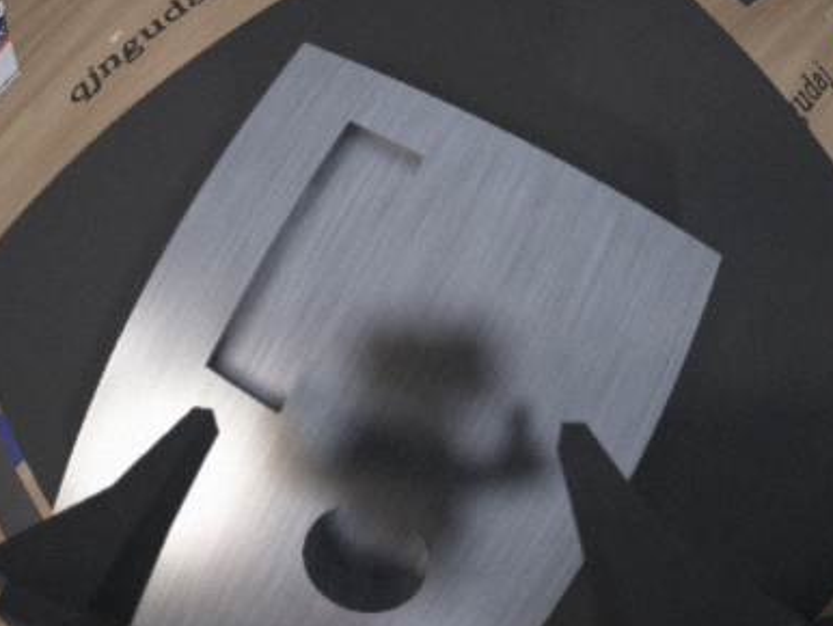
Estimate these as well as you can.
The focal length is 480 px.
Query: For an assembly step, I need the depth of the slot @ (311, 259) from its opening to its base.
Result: 0.6 cm
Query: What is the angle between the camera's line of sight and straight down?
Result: 6°
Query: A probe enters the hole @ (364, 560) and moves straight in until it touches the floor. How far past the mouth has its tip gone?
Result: 1.9 cm
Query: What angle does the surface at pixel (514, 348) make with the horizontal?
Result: 0°
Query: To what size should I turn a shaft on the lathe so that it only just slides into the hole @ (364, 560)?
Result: 2.8 cm
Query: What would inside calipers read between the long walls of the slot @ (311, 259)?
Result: 2.1 cm
